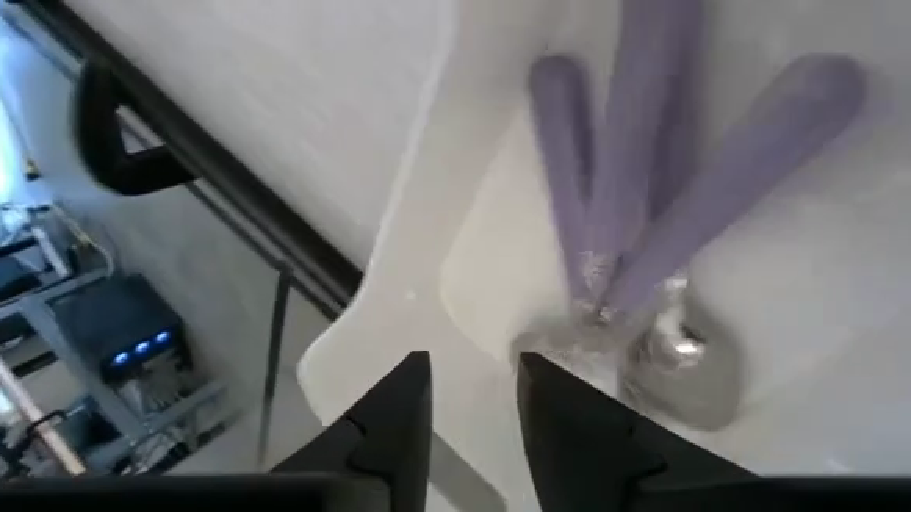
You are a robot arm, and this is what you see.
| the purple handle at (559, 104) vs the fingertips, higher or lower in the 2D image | higher |
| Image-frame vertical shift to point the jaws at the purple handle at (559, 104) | up |
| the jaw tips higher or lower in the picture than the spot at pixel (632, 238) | lower |
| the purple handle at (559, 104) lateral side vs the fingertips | right |
